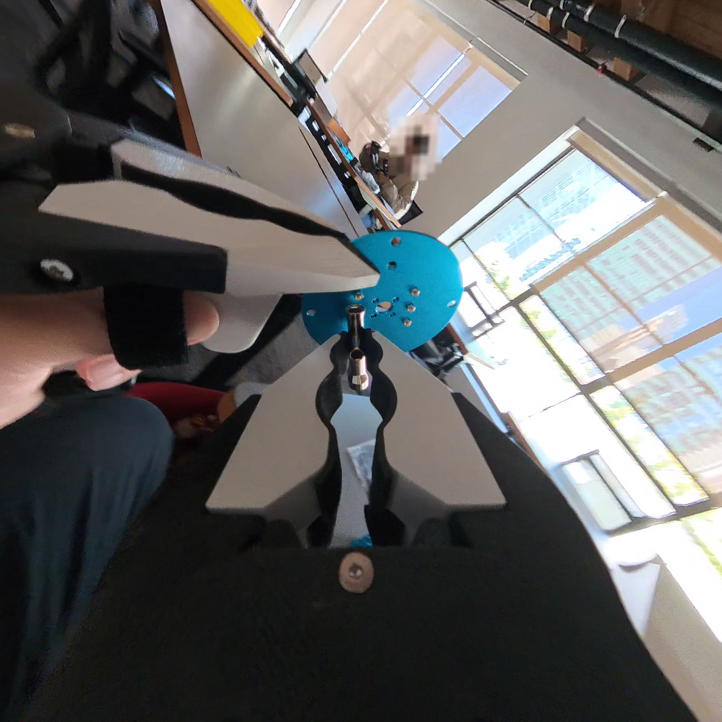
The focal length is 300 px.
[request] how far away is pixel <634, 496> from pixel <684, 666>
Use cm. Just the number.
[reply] 310.5
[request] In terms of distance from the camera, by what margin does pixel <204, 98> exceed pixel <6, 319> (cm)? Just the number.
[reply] 55.1
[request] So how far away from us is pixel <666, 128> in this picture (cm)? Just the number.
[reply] 283.6
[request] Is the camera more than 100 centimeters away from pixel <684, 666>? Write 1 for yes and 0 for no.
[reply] 0
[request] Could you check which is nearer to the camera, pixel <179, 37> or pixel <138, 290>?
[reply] pixel <138, 290>
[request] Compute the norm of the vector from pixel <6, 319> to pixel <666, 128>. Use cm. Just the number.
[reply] 458.2
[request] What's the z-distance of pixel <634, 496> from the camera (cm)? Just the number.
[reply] 283.2
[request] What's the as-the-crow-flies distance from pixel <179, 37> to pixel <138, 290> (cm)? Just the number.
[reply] 107.1
